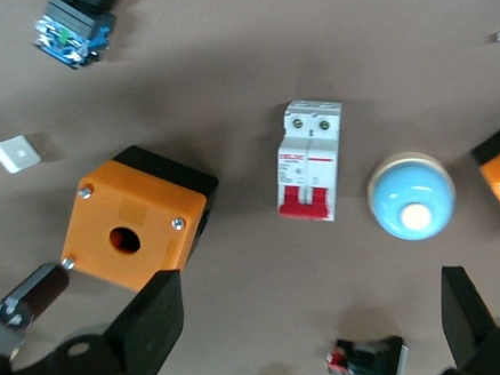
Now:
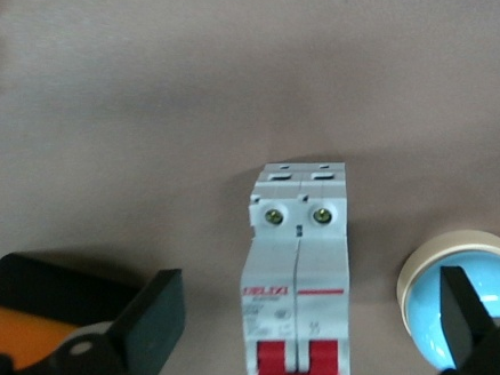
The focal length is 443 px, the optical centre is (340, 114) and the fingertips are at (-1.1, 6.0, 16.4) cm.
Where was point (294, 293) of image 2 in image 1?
[306, 159]
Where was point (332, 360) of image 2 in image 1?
[324, 198]
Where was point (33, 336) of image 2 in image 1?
[157, 185]
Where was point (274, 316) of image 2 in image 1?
[295, 171]
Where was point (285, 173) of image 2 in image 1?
[305, 104]
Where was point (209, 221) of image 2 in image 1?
[255, 135]
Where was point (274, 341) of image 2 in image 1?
[294, 186]
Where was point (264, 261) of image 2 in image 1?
[291, 143]
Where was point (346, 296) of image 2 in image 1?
[334, 166]
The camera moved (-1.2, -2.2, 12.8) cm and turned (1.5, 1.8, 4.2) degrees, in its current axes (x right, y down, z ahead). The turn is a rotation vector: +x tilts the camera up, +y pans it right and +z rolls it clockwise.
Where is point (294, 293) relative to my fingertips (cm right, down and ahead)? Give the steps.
In image 1: (306, 159)
Lens distortion: small
With the camera's turn undone = (306, 159) rotated by (-1.5, -1.8, -4.2) degrees = (296, 174)
Disparity in y = 174 - 293 = -119 px
Pixels from centre = 174 - 114 = 60 px
Depth = (focal length * move down - pixels from centre * move ahead) / disparity = (443 * (-2.2) - 60 * 12.8) / (-119) = (-974.6 - 768) / (-119) = -1742.6 / (-119) = 14.6 cm
Right of the camera = (x - centre x) * depth / focal length = (294 - 340) * 14.6 / 443 = -1.5 cm
Down from the camera = (y - centre y) * depth / focal length = (293 - 114) * 14.6 / 443 = 5.9 cm
Offset = (right, down, depth) - fingertips = (-1.5, 5.9, 14.6) - (-1.1, 6.0, 16.4) = (-0.4, -0.1, -1.8) cm
Would closing now pinch that exact spot? yes
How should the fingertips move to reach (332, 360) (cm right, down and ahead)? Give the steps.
In image 1: (324, 198)
Lens distortion: small
With the camera's turn undone = (324, 198) rotated by (-1.5, -1.8, -4.2) degrees = (317, 212)
Disparity in y = 212 - 360 = -148 px
Pixels from centre = 212 - 114 = 98 px
Depth = (focal length * move down - pixels from centre * move ahead) / disparity = (443 * (-2.2) - 98 * 12.8) / (-148) = (-974.6 - 1254.4) / (-148) = -2229 / (-148) = 15.1 cm
Right of the camera = (x - centre x) * depth / focal length = (332 - 340) * 15.1 / 443 = -0.3 cm
Down from the camera = (y - centre y) * depth / focal length = (360 - 114) * 15.1 / 443 = 8.4 cm
Offset = (right, down, depth) - fingertips = (-0.3, 8.4, 15.1) - (-1.1, 6.0, 16.4) = (0.8, 2.4, -1.3) cm
Would closing now pinch that exact spot? no
